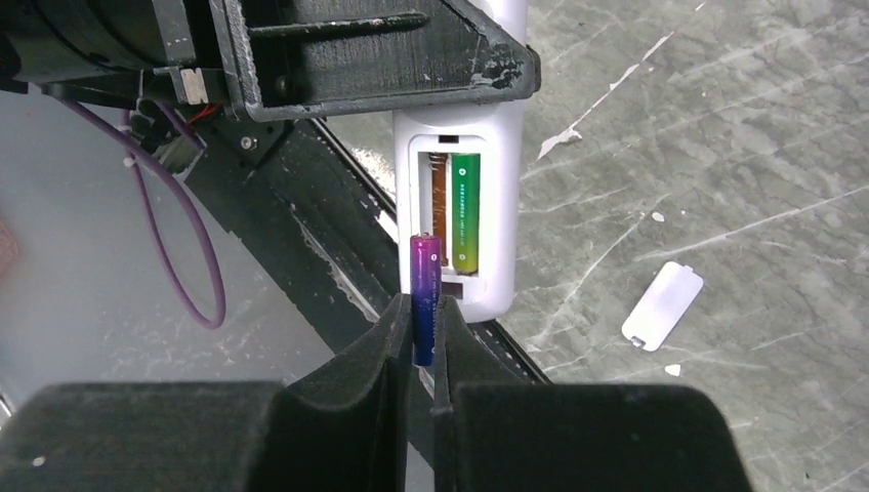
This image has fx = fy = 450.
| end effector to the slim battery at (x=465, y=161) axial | 3.4 centimetres |
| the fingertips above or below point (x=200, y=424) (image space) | above |
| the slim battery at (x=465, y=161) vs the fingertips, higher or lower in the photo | higher |
